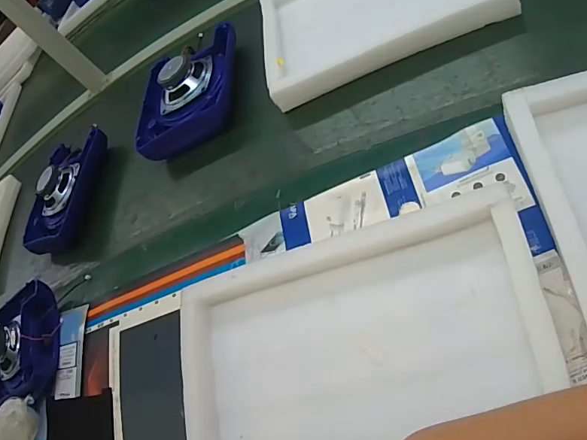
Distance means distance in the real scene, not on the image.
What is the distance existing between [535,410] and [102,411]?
54.3cm

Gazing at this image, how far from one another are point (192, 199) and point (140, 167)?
185 millimetres

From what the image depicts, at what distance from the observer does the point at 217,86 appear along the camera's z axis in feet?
2.256

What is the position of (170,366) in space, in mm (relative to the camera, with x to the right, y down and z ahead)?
(-161, 175, 542)

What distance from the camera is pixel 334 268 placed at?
0.435 metres

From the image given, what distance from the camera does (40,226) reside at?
2.638ft

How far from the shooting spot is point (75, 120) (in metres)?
1.044

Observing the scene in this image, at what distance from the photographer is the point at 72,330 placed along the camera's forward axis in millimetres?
657

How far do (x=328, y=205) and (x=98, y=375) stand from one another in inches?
15.76

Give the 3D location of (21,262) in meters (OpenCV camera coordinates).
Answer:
(-0.624, 0.079, 0.904)

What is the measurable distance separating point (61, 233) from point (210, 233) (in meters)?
0.393

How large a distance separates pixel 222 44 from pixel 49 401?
62.6 cm

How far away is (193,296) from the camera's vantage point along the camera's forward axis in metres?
0.476

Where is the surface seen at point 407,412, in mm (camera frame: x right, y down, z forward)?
(89, 160, 351)

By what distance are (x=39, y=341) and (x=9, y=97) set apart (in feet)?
4.331

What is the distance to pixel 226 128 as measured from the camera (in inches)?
26.43

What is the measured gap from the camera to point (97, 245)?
0.739 metres

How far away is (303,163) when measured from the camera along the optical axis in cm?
55.6
